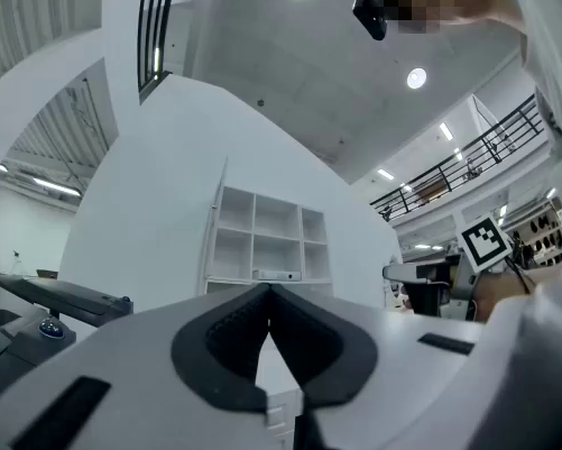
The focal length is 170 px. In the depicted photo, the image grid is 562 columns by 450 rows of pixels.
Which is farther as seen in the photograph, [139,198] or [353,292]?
[353,292]

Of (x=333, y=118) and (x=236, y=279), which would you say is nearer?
(x=236, y=279)

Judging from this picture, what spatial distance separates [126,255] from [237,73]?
16.193 ft

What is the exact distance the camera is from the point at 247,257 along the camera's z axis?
45.18 inches

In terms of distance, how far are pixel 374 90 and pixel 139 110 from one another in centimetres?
553.4

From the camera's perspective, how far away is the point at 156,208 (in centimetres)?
108.1

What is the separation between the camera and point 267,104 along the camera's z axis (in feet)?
14.099

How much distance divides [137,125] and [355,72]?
5.076 meters

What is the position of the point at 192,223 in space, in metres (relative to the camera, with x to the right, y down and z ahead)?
(-0.671, 0.003, 1.193)

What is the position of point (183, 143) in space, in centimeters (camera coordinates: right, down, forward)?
(-92.9, -76.9, 134.6)

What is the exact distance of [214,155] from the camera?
148.2 centimetres

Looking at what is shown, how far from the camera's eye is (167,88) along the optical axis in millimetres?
1423

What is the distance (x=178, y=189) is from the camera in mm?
1210

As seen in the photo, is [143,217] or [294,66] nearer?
[143,217]

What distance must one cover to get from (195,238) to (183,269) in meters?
0.245

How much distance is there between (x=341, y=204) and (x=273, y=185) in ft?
3.387

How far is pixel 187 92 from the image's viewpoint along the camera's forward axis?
1551 mm

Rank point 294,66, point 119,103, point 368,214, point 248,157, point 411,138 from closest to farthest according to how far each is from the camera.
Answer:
point 119,103, point 248,157, point 368,214, point 294,66, point 411,138

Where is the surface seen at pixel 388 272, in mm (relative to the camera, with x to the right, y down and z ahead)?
(178, 81, 260)

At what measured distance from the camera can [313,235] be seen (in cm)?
160.0

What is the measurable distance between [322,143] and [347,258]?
4887 mm

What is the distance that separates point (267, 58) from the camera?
10.118 feet

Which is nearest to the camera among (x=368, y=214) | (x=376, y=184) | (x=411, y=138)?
(x=368, y=214)
